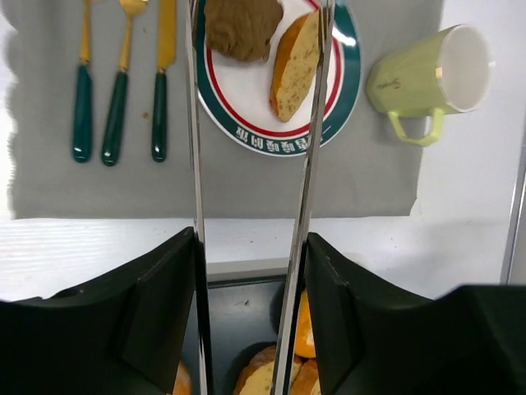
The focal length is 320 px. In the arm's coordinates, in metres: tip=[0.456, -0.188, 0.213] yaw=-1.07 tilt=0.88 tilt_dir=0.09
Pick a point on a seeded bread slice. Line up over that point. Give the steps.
Seeded bread slice: pixel (298, 51)
Where the gripper would land: (174, 200)
Error right in the image ≈ 0.114 m
Error up in the image ≈ 0.146 m
Image right, in the arm's axes = (cos(yaw), sin(yaw)) = (cos(-1.07), sin(-1.07)) = (0.480, -0.877)
Image up, in the arm's axes = (-sin(yaw), cos(yaw)) = (0.877, 0.480)
Move = error right × image right + error up × image up = 0.114 × (0.480, -0.877) + 0.146 × (0.877, 0.480) = (0.183, -0.030) m
New position = tip + move = (0.456, -0.188) + (0.183, -0.030) = (0.639, -0.218) m
Distance to move = √(0.183² + (-0.030)²) = 0.185 m
Lined up already (within 0.02 m)? 0.185 ≥ 0.02, so no
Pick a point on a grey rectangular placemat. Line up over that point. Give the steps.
Grey rectangular placemat: pixel (367, 176)
Where the gripper would land: (174, 200)
Error right in the image ≈ 0.240 m
Error up in the image ≈ 0.022 m
Image right, in the arm's axes = (cos(yaw), sin(yaw)) = (cos(-1.07), sin(-1.07)) = (0.480, -0.877)
Image up, in the arm's axes = (-sin(yaw), cos(yaw)) = (0.877, 0.480)
Move = error right × image right + error up × image up = 0.240 × (0.480, -0.877) + 0.022 × (0.877, 0.480) = (0.134, -0.200) m
New position = tip + move = (0.456, -0.188) + (0.134, -0.200) = (0.590, -0.388) m
Distance to move = √(0.134² + (-0.200)²) = 0.241 m
Lined up already (within 0.02 m)? 0.241 ≥ 0.02, so no
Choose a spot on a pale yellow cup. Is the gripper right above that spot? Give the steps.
Pale yellow cup: pixel (437, 77)
Where the gripper would land: (174, 200)
Error right in the image ≈ 0.223 m
Error up in the image ≈ 0.117 m
Image right, in the arm's axes = (cos(yaw), sin(yaw)) = (cos(-1.07), sin(-1.07)) = (0.480, -0.877)
Image up, in the arm's axes = (-sin(yaw), cos(yaw)) = (0.877, 0.480)
Move = error right × image right + error up × image up = 0.223 × (0.480, -0.877) + 0.117 × (0.877, 0.480) = (0.210, -0.139) m
New position = tip + move = (0.456, -0.188) + (0.210, -0.139) = (0.666, -0.327) m
Distance to move = √(0.210² + (-0.139)²) = 0.252 m
Lined up (within 0.02 m)? 0.252 ≥ 0.02, so no
